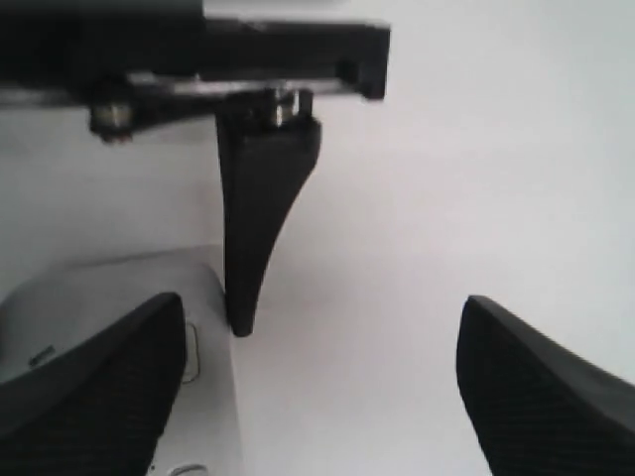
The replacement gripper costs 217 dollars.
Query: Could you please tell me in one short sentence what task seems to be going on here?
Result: The gripper seems to be reaching towards a black object with a tapered part.
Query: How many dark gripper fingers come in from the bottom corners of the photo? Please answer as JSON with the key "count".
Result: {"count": 2}
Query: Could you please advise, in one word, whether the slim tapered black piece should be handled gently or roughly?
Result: Gently
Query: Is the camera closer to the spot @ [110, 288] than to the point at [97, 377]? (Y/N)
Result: N
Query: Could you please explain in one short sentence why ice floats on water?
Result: Ice floats because it is less dense than liquid water.
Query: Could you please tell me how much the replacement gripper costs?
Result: 217 dollars
